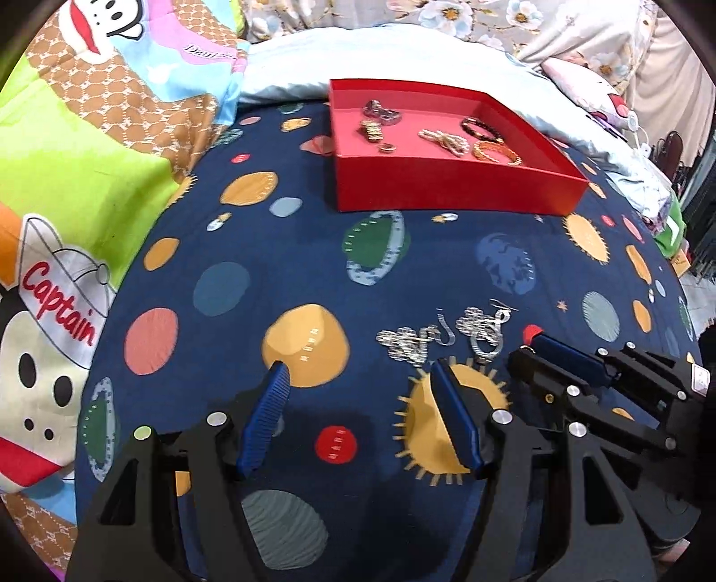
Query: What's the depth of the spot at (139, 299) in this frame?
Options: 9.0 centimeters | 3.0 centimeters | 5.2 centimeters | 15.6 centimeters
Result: 15.6 centimeters
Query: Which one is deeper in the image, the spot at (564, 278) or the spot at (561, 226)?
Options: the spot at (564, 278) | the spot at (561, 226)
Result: the spot at (561, 226)
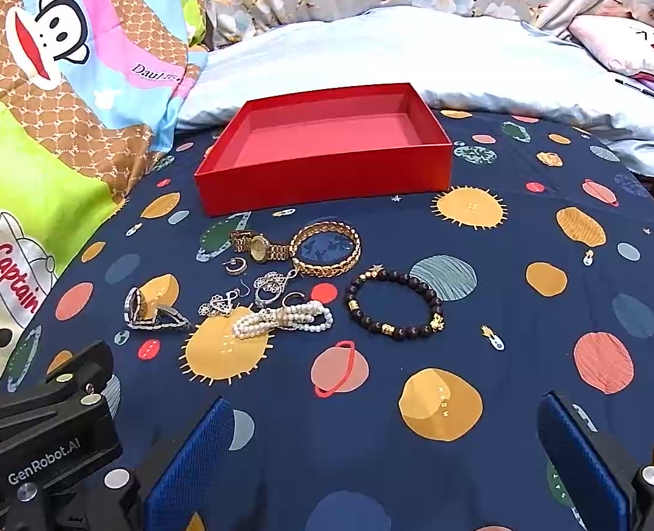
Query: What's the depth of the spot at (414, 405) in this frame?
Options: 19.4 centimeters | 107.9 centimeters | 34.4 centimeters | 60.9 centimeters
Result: 19.4 centimeters
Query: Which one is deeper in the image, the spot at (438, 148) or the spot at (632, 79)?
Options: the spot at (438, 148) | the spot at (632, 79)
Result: the spot at (632, 79)
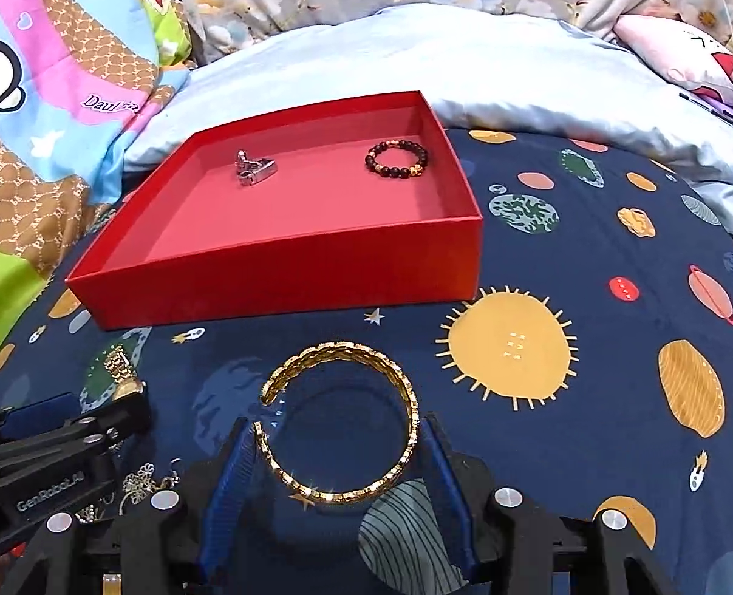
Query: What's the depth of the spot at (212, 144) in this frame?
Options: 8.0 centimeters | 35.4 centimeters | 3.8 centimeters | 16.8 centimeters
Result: 35.4 centimeters
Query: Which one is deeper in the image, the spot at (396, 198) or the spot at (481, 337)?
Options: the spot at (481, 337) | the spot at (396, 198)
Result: the spot at (396, 198)
